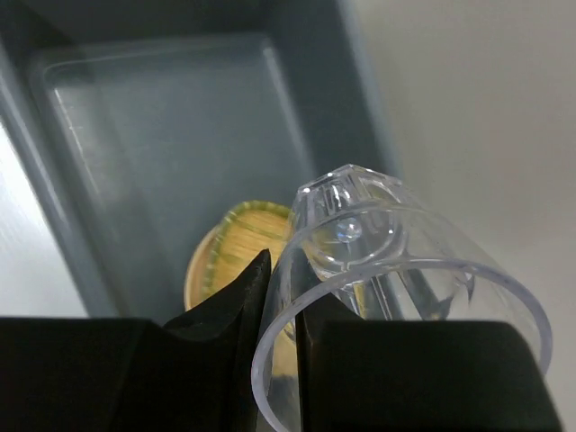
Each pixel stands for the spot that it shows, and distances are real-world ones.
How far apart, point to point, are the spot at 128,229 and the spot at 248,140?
20.5 centimeters.
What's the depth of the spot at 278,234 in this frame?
49.6 centimeters.
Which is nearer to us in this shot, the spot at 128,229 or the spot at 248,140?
The spot at 128,229.
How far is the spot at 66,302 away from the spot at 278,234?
26.2 centimeters.
